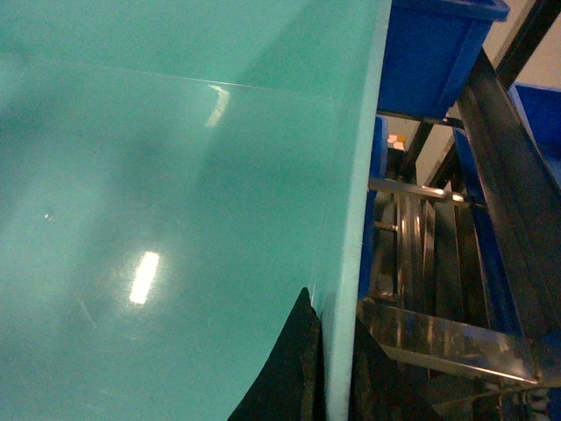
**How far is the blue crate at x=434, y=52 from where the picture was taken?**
Looking through the camera, the blue crate at x=434, y=52 is about 0.543 m away.

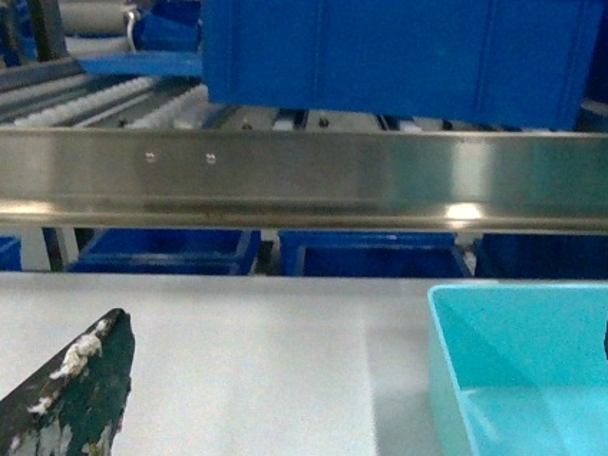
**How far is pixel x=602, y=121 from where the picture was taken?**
Looking through the camera, pixel x=602, y=121 is about 0.647 m away.

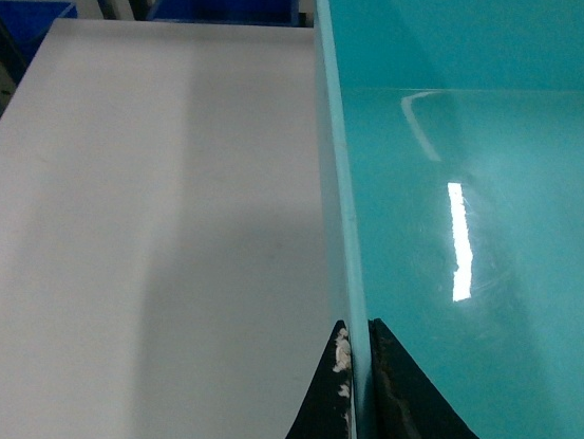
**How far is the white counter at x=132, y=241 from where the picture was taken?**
Looking through the camera, the white counter at x=132, y=241 is about 0.309 m away.

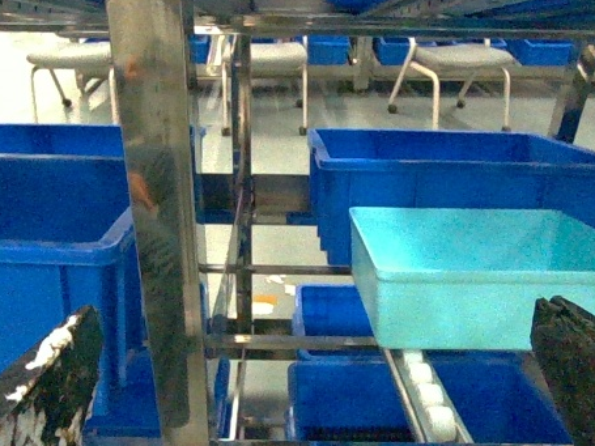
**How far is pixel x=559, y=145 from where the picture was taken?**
Looking through the camera, pixel x=559, y=145 is about 1.009 m away.

